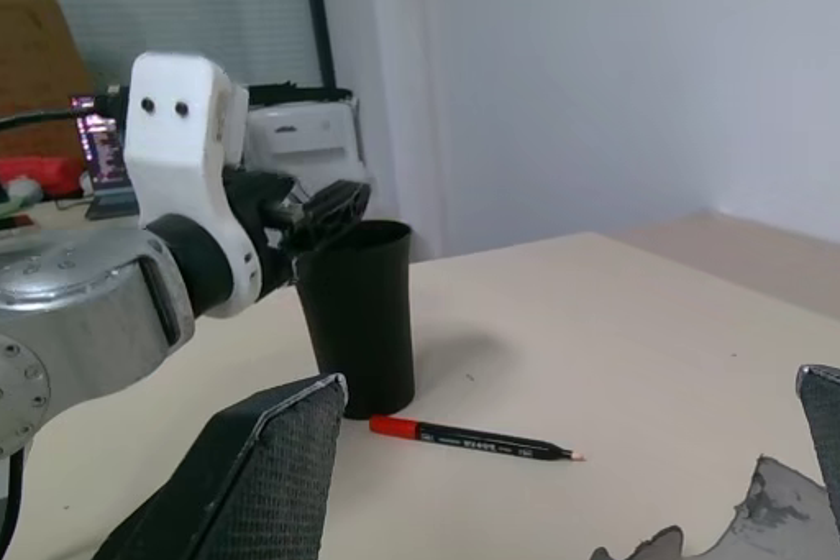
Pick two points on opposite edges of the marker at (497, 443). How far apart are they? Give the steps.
True span ≈ 14.1 cm
Endpoints: (369, 423), (585, 457)
Apparent span = √((585 − 369)² + (457 − 423)²) = 219 px
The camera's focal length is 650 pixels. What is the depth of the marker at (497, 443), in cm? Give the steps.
Depth = focal length × true span / apparent span = 650 × 14.1 / 219 = 41.8 cm
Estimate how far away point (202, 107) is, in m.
0.281
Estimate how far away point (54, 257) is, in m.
0.246
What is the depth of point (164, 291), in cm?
26.8
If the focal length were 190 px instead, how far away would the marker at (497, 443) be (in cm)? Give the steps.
Depth = focal length × true span / apparent span = 190 × 14.1 / 219 = 12.2 cm
